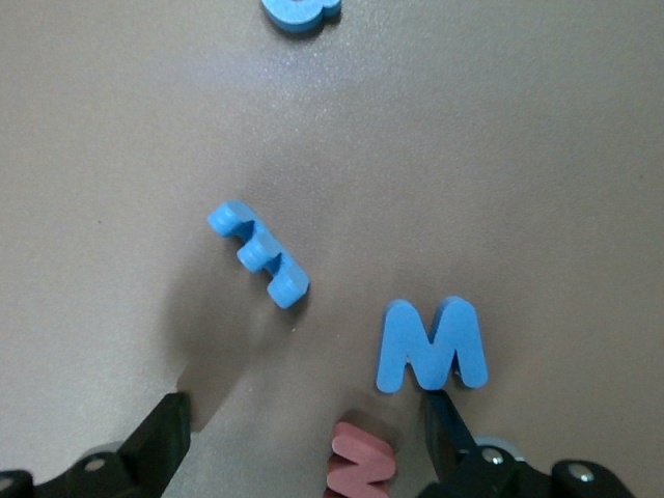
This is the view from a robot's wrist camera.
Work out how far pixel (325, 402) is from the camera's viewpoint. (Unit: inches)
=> about 5.8 in
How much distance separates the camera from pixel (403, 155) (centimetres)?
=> about 13.7 cm
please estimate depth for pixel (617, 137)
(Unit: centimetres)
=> about 13.6 cm
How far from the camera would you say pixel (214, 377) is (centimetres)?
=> about 14.6 cm
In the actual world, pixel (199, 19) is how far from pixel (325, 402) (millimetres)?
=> about 139 mm
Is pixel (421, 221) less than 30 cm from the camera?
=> yes
